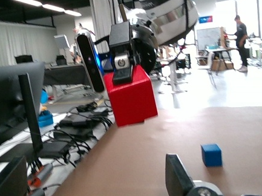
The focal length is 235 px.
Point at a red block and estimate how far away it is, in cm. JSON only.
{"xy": [130, 95], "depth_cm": 28.2}
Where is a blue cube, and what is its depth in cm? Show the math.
Position in the image: (211, 155)
Edges: (211, 144), (212, 166)
Size in pixels = √((212 − 211)² + (166 − 144)²) = 22 px
Physical size ≈ 6.5 cm
Depth = focal length × physical size ÷ size in pixels = 235 × 6.5 ÷ 22 = 69.4 cm
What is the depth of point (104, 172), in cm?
75.6
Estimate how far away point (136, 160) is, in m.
0.818
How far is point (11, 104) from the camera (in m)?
0.970
